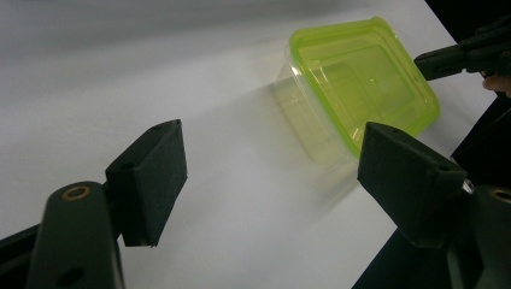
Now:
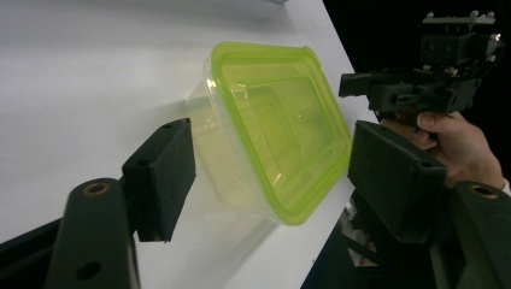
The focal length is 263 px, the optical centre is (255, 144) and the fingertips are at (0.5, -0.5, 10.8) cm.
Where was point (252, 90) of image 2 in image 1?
[328, 67]
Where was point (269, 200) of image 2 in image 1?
[355, 155]
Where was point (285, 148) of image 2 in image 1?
[364, 113]
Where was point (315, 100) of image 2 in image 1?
[390, 65]
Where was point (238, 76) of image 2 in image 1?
[313, 55]
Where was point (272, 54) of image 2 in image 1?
[341, 31]
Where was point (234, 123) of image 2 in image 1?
[316, 96]
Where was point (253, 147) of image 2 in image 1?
[335, 114]
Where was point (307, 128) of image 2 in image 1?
[384, 91]
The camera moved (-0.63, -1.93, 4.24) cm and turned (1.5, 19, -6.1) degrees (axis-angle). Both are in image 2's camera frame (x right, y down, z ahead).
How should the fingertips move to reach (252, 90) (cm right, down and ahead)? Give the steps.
Same point in image 1: (328, 67)
Lens distortion: small
Without the rotation = (328, 67) rotated by (-1.5, -19, 6.1) degrees = (246, 81)
Disparity in y = 81 - 90 = -9 px, too small to triangulate
Estimated depth ≈ 16.0 cm
Right of the camera = (x - centre x) · depth / focal length = (252 - 255) · 16.0 / 263 = -0.2 cm
Down from the camera = (y - centre y) · depth / focal length = (90 - 144) · 16.0 / 263 = -3.3 cm
From the fingertips = (right, down, depth) - fingertips = (-0.2, -3.3, 16.0) - (0.5, -0.5, 10.8) = (-0.7, -2.8, 5.2) cm
Is that point where the fingertips would close? no
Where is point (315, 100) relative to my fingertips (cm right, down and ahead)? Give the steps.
Same point in image 1: (390, 65)
Lens distortion: small
Without the rotation = (390, 65) rotated by (-1.5, -19, 6.1) degrees = (299, 89)
Disparity in x = 299 - 315 = -16 px
Pixels from centre = 299 - 255 = 44 px
Depth = (focal length · move right - pixels from centre · move ahead) / disparity = (263 · (-0.63) - 44 · 4.24) / (-16) = (-165.69 - 186.56) / (-16) = -352.25 / (-16) = 22.0 cm
Right of the camera = (x - centre x) · depth / focal length = (315 - 255) · 22.0 / 263 = 5.0 cm
Down from the camera = (y - centre y) · depth / focal length = (100 - 144) · 22.0 / 263 = -3.7 cm
From the fingertips = (right, down, depth) - fingertips = (5.0, -3.7, 22.0) - (0.5, -0.5, 10.8) = (4.5, -3.2, 11.2) cm
Is that point where the fingertips would close? no
